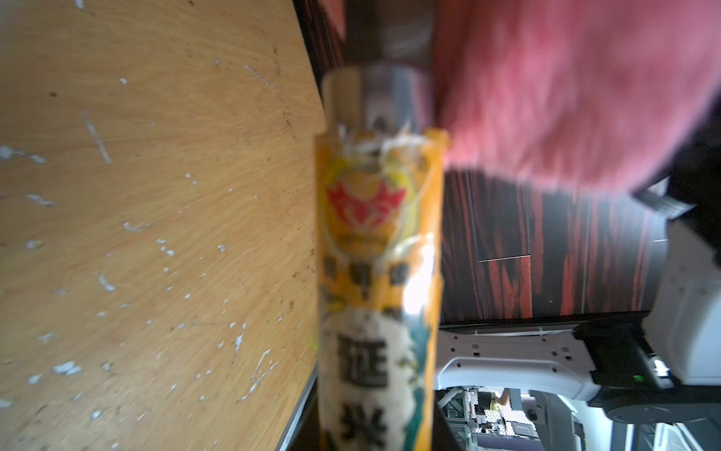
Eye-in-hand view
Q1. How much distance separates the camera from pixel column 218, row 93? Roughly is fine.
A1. 27 cm

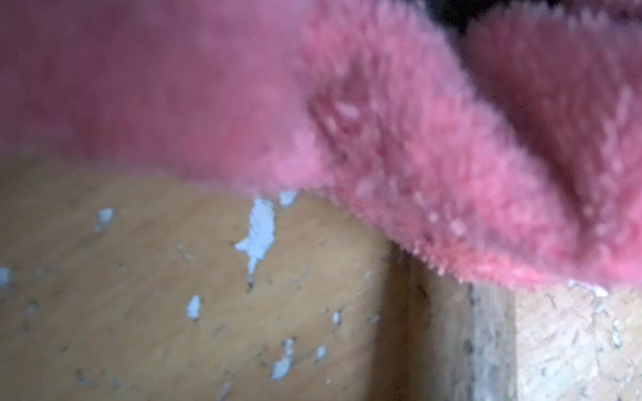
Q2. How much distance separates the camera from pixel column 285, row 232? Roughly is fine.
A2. 10 cm

